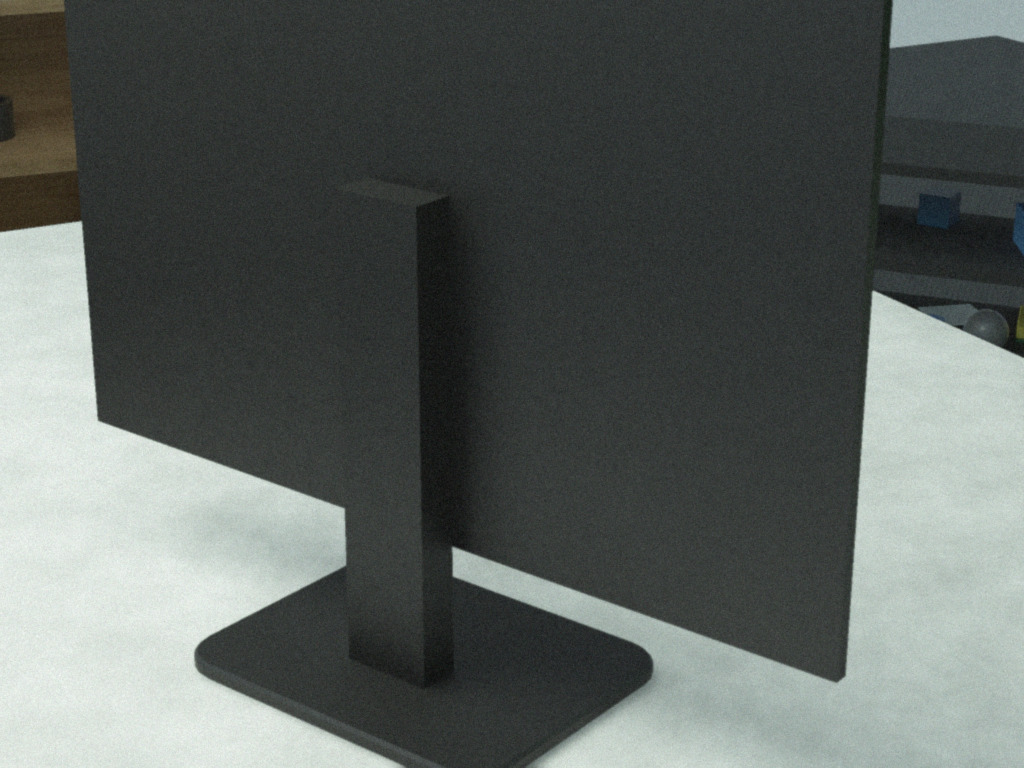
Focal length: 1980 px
Prompt: Determine the distance from the monitor at (x=496, y=327) to the spot at pixel (x=454, y=554). Report lengths in centimetres. Just the number.
Response: 28.5

Prompt: Which sits closer to the camera, the monitor at (x=496, y=327) or the spot at pixel (x=454, y=554), in this frame?
Response: monitor at (x=496, y=327)

Prompt: whats closer to the camera the spot at pixel (x=348, y=109) or the spot at pixel (x=895, y=64)
Response: spot at pixel (x=348, y=109)

Prompt: How much distance separates the camera from the spot at pixel (x=994, y=352)? Report lengths in centimetres. Just the number.
Response: 159.0

Prompt: In this picture, how far from the camera is the spot at pixel (x=34, y=176)? Report lengths in centimetres. Just the number.
Response: 280.3

Prompt: How far does the spot at pixel (x=262, y=429) lie from the point of view of this shot? Report lengths in centimetres. Just the number.
Response: 113.3

Prompt: What distance is the spot at pixel (x=323, y=627) from the camera at? Report lengths in centimetres. Just the number.
Response: 113.5

